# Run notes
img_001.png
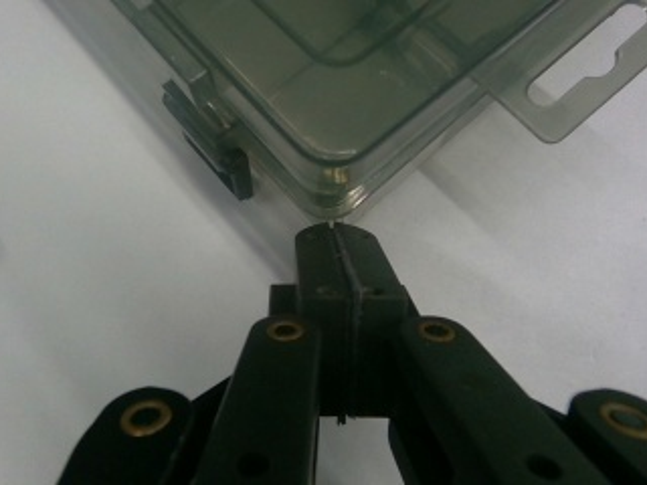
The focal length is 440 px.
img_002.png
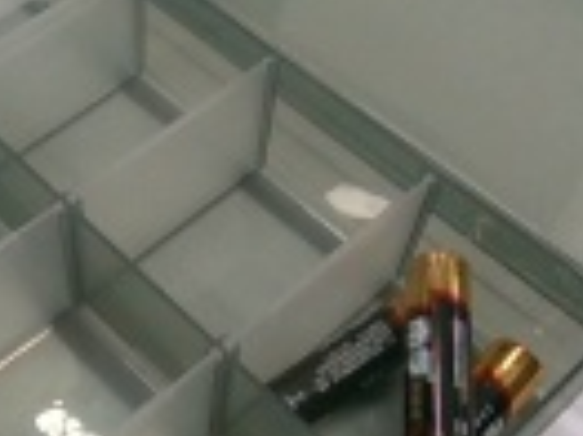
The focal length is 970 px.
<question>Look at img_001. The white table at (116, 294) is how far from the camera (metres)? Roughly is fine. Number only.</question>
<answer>0.12</answer>
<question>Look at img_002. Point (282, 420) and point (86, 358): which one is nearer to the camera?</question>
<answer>point (282, 420)</answer>
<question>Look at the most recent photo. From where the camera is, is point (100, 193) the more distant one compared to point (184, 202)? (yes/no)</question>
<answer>no</answer>
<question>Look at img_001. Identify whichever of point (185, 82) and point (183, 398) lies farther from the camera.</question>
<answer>point (185, 82)</answer>
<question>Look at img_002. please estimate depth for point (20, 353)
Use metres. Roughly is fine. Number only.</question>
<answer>0.22</answer>
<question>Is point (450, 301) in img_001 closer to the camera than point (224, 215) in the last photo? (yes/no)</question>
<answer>yes</answer>
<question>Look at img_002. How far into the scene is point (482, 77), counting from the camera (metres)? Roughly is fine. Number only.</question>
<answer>0.29</answer>
